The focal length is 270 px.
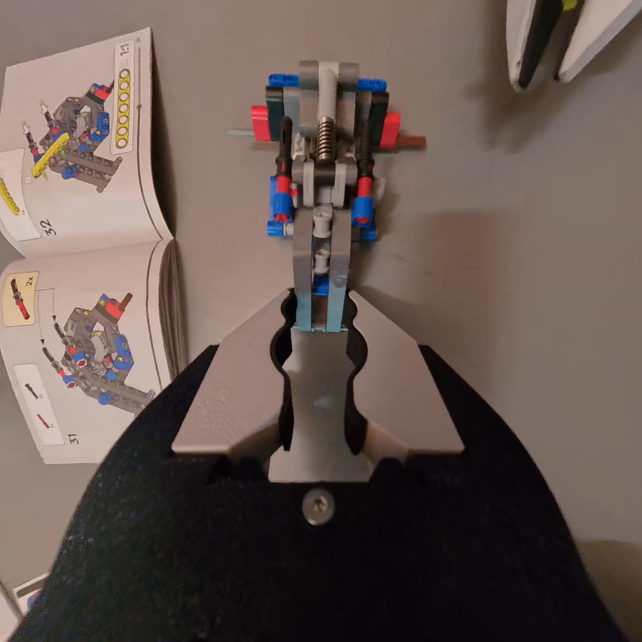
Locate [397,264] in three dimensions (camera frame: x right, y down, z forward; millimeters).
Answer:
(43, -32, 151)

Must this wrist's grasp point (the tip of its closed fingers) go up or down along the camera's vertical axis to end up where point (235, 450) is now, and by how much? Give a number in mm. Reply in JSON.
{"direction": "down", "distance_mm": 45}

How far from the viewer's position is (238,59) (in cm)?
16.1

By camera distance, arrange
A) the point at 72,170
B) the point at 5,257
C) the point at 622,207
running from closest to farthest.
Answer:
1. the point at 622,207
2. the point at 72,170
3. the point at 5,257

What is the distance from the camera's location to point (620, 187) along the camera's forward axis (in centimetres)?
13.7

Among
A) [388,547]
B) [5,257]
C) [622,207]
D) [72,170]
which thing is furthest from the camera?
[5,257]

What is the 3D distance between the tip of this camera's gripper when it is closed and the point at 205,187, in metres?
0.10

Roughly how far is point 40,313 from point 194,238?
97 mm

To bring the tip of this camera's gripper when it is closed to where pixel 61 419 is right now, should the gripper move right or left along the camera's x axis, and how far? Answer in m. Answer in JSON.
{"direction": "left", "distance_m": 0.161}

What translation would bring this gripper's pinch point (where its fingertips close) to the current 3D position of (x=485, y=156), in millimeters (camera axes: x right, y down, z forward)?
(88, -74, -7)

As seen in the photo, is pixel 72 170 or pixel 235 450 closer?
pixel 235 450

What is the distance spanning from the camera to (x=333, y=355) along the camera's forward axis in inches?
6.14

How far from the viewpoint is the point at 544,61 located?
0.08 meters

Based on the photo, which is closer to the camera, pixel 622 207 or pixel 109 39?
pixel 622 207

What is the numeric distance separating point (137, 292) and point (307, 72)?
136mm

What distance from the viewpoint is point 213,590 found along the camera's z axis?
4.0 cm

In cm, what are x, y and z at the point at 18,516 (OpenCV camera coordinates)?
(-20.2, 13.0, 18.0)

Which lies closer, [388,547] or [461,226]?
[388,547]

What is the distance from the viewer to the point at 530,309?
0.469 ft

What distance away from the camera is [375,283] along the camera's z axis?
0.502 feet

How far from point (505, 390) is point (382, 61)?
0.638 ft

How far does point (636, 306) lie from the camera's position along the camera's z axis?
0.448 ft

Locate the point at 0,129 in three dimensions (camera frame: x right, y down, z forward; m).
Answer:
(-0.201, -0.120, 0.169)

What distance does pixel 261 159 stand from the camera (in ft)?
0.53

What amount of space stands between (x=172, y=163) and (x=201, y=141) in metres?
0.02

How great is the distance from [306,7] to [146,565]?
248mm

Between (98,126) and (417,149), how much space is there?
18.8cm
